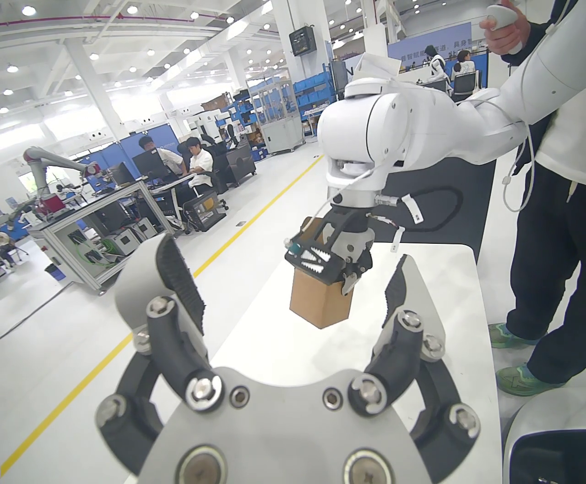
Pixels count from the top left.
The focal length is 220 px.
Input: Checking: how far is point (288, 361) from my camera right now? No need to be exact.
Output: 0.5 m.
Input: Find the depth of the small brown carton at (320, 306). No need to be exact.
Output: 0.4 m.
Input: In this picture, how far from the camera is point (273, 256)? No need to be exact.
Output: 2.1 m.
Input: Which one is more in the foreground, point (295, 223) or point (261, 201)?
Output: Point (295, 223).
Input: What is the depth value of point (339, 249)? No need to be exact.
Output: 0.3 m.
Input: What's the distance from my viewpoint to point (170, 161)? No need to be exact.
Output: 3.1 m.
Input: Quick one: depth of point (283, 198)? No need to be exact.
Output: 3.3 m.
